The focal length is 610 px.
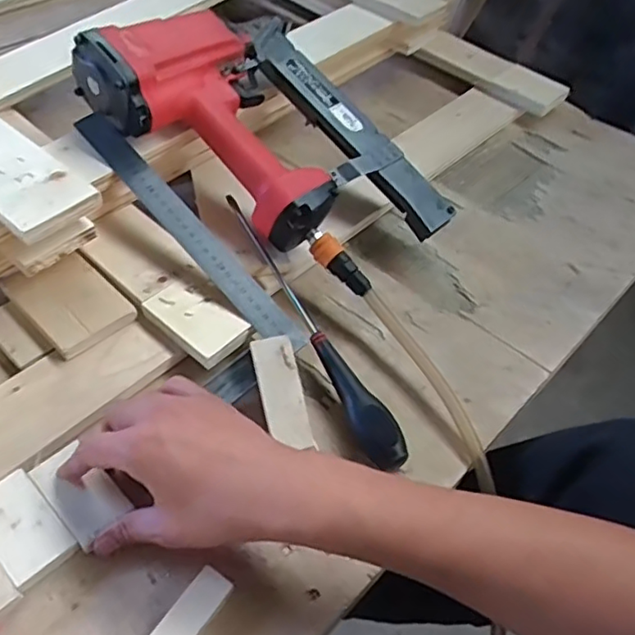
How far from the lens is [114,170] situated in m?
0.566

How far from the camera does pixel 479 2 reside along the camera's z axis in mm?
2415

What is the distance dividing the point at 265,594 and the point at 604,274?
44.9cm

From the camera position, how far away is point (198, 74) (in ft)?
1.940

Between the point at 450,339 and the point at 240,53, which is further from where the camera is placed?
the point at 240,53

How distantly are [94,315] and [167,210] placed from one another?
11.3cm

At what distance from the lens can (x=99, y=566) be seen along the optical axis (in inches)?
16.16

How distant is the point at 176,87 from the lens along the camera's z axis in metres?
0.573

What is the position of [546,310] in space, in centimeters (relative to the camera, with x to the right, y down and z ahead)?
(22.2, -0.7, 59.6)

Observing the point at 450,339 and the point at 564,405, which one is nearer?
the point at 450,339

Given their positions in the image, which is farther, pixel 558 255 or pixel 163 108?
pixel 558 255

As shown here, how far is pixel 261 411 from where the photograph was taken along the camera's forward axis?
0.483 m

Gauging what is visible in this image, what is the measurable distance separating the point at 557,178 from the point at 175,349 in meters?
0.515

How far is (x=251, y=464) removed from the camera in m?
0.364

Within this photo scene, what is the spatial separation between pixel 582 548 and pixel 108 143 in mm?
502

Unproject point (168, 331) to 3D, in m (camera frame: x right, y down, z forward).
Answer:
(-0.126, 0.012, 0.516)

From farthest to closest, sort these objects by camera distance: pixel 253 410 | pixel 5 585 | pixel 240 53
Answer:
pixel 240 53 → pixel 253 410 → pixel 5 585

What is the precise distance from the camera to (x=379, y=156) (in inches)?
24.58

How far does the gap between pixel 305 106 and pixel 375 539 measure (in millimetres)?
451

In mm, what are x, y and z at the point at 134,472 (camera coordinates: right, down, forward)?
(-112, 95, 375)

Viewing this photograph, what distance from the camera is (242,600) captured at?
1.329ft

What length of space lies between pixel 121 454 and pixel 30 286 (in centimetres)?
23.6

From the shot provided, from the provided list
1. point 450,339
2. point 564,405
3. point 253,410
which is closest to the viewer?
point 253,410
